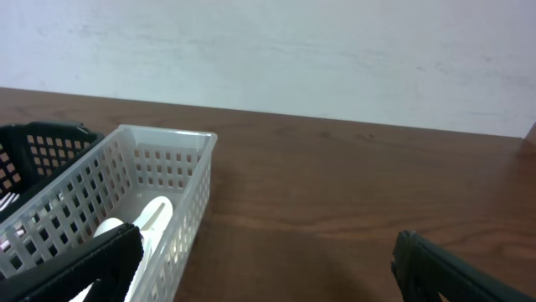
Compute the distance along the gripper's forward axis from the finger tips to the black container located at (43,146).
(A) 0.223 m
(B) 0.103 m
(A)
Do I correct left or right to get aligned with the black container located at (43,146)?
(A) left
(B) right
(A)
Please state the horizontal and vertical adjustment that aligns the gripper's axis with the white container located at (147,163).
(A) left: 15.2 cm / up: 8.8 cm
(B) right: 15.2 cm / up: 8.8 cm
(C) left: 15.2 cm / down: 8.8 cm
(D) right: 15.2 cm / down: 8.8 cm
(C)
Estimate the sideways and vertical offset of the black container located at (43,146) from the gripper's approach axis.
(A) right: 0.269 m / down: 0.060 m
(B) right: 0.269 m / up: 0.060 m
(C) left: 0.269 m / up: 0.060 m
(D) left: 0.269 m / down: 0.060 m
(D)
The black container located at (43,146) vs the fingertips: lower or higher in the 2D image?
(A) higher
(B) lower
(A)
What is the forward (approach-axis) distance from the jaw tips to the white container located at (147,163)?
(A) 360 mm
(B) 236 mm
(B)
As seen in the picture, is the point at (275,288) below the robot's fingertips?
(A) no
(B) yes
(B)
